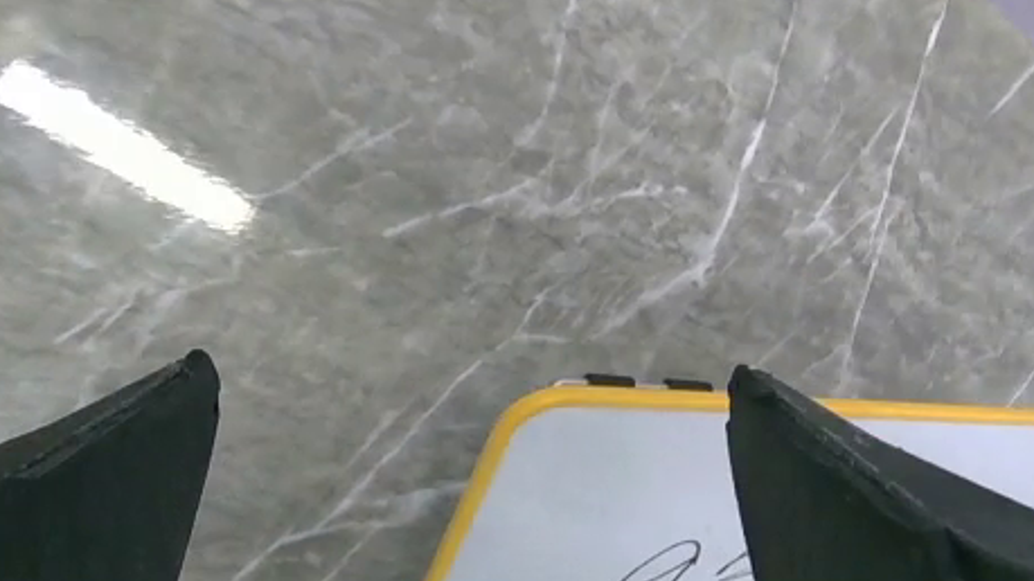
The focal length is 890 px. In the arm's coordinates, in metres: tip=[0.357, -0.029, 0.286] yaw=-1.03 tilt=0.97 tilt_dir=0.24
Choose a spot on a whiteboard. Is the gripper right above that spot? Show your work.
Whiteboard: pixel (591, 566)
Spot straight below the gripper: (261, 331)
Error right in the picture ≈ 0.118 m
Error up in the picture ≈ -0.092 m
Picture right, in the arm's axes = (cos(yaw), sin(yaw)) = (cos(-1.03), sin(-1.03)) = (0.515, -0.857)
Picture up, in the arm's axes = (-sin(yaw), cos(yaw)) = (0.857, 0.515)
Move = error right × picture right + error up × picture up = 0.118 × (0.515, -0.857) + (-0.092) × (0.857, 0.515) = (-0.018, -0.149) m
Target = tip + move = (0.357, -0.029) + (-0.018, -0.149) = (0.339, -0.178) m
Distance to move = √((-0.018)² + (-0.149)²) = 0.150 m
Lined up (within 0.02 m)? 0.150 ≥ 0.02, so no
